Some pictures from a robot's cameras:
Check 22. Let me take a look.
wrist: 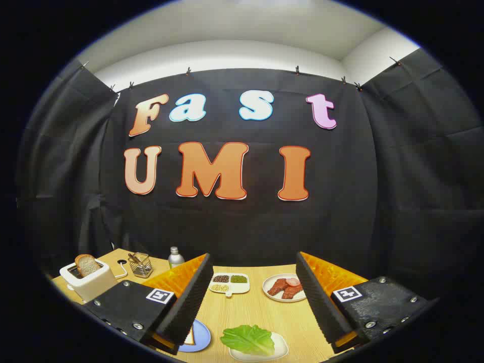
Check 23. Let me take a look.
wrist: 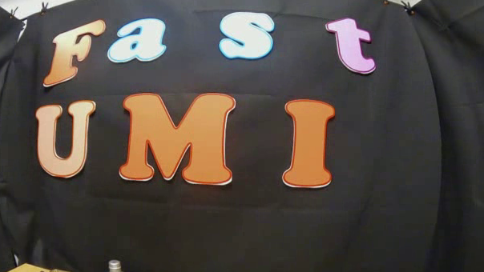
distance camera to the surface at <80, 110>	78.1 centimetres
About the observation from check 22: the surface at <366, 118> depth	73.7 centimetres
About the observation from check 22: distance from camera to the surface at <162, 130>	80.9 centimetres
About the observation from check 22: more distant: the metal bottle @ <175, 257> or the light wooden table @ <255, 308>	the metal bottle
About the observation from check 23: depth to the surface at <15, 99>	80.3 centimetres
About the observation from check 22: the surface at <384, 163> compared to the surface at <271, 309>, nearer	the surface at <271, 309>
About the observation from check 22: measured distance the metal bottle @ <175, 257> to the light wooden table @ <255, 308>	33.4 centimetres
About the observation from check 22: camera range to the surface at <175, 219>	78.7 centimetres
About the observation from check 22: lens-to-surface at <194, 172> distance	78.0 centimetres
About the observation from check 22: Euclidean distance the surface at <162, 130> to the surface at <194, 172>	34.8 centimetres
